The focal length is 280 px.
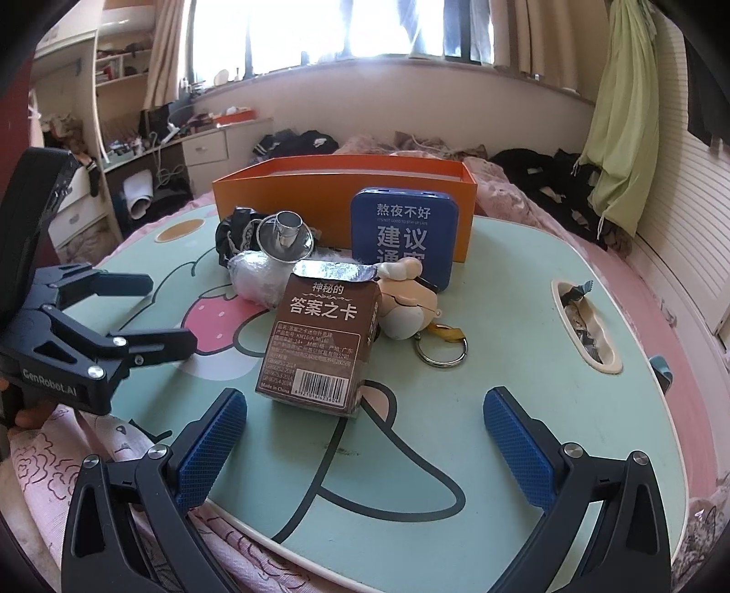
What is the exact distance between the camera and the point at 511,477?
87mm

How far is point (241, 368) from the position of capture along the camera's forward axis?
137 mm

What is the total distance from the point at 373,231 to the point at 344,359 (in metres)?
0.090

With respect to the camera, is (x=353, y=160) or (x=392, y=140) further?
(x=392, y=140)

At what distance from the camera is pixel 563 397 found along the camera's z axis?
0.370 ft

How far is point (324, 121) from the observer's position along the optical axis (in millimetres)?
1188

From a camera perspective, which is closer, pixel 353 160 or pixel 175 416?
pixel 175 416

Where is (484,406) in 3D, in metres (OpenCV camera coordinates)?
(0.056, 0.042, 0.109)

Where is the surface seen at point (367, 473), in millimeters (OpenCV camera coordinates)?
(3, 65, 98)

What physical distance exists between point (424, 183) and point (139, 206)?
1801 mm

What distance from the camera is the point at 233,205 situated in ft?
0.754

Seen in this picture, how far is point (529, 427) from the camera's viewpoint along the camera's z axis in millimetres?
74

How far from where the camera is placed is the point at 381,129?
1.134 meters

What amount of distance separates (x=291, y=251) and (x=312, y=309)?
6.8cm

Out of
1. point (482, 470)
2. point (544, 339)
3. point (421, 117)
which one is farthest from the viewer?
point (421, 117)

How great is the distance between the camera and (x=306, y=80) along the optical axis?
3.500ft

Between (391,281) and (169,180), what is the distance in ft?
6.359

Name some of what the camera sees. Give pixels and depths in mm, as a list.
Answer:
- round mint-green cartoon-printed table (525, 319): 166 mm
- shiny metal funnel (285, 235): 161 mm
- crumpled black cloth (235, 233): 185 mm
- open orange cardboard box (320, 201): 212 mm
